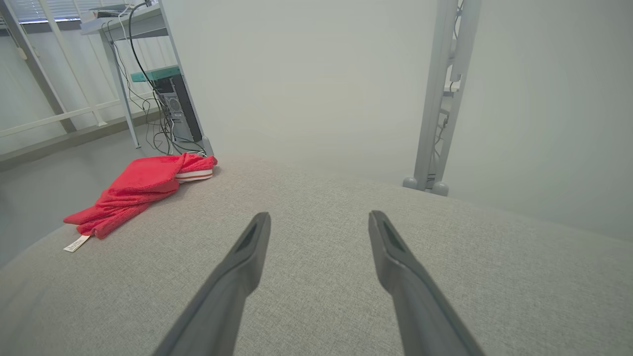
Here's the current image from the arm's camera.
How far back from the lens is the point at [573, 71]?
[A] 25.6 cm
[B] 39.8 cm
[B]

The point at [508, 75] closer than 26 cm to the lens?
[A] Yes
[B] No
[B]

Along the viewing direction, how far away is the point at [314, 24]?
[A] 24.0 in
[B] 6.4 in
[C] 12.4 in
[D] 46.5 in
[A]

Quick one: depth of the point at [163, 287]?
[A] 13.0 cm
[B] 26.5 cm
[B]

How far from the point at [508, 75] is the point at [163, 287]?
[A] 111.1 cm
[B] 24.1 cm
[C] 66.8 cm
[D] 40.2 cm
[C]

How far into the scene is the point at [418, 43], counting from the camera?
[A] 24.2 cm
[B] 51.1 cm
[B]

